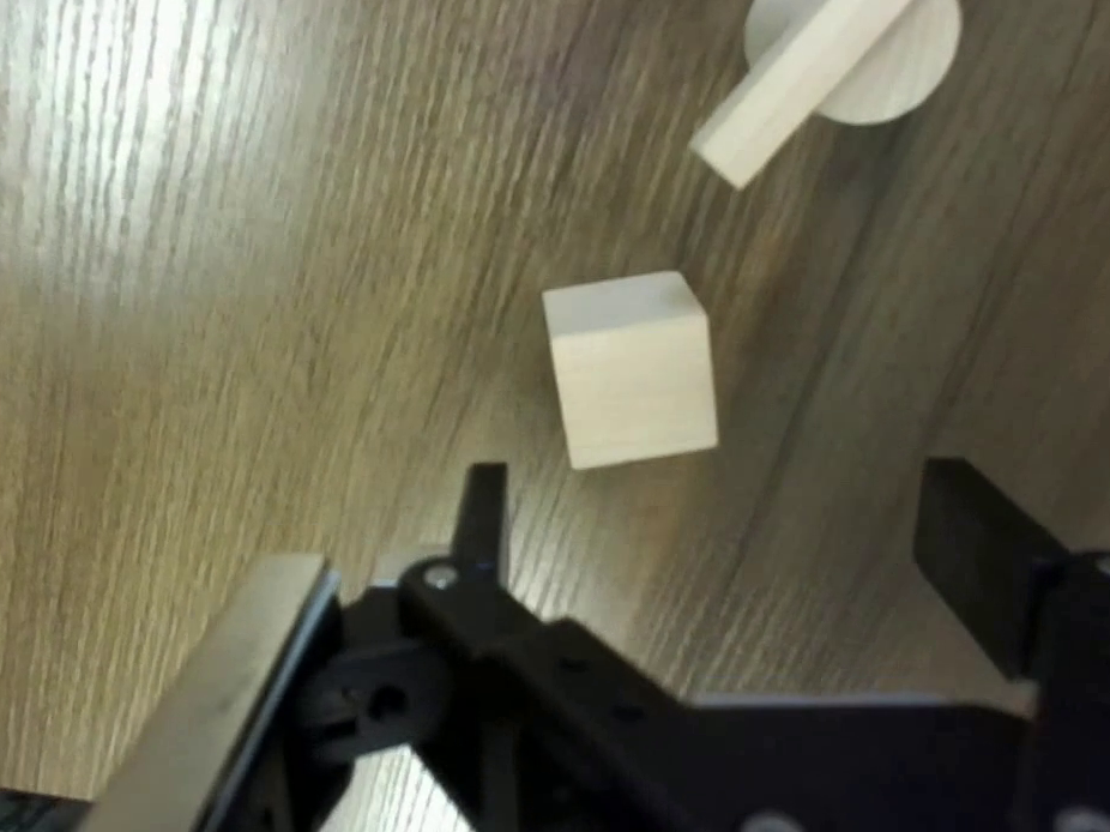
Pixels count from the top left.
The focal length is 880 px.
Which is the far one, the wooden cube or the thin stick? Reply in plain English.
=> Depth comparison of the wooden cube and the thin stick: the farther is the wooden cube.
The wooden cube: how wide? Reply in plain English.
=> The width across the wooden cube works out to 0.030 m.
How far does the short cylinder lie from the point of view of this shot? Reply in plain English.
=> Along the camera's viewing axis, the short cylinder is 0.145 m out.
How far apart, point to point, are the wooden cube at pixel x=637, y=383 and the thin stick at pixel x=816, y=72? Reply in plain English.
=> Measured point to point, the wooden cube and the thin stick are 0.063 m apart.
